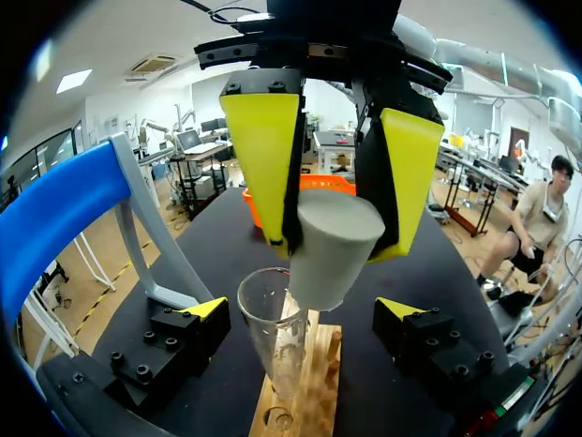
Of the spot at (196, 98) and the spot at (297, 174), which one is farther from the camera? spot at (196, 98)
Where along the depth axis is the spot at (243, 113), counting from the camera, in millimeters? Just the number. 77
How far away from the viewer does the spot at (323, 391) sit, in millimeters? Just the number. 149
